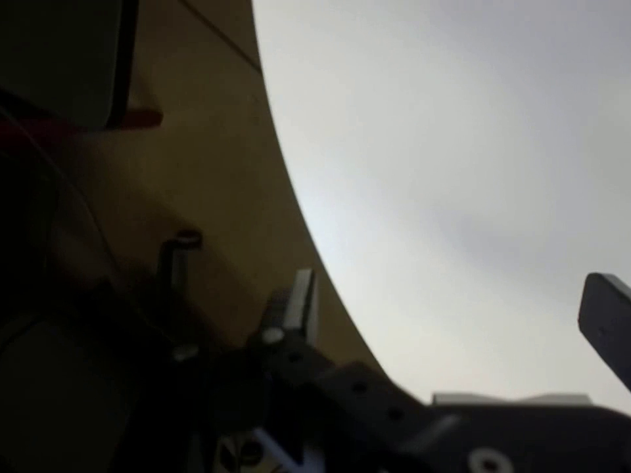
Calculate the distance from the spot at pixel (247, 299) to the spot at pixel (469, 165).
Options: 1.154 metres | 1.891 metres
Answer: 1.154 metres
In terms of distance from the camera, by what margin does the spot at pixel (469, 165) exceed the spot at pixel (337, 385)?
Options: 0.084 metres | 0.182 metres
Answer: 0.182 metres
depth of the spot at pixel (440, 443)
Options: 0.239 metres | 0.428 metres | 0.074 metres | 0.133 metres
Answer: 0.074 metres
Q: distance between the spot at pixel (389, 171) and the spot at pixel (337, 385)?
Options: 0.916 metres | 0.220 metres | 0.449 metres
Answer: 0.220 metres
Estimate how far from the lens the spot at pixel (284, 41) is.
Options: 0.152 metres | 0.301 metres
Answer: 0.301 metres
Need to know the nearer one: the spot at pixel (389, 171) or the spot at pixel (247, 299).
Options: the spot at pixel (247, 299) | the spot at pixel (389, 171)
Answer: the spot at pixel (389, 171)
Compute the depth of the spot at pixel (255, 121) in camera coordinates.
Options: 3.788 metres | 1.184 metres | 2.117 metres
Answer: 1.184 metres
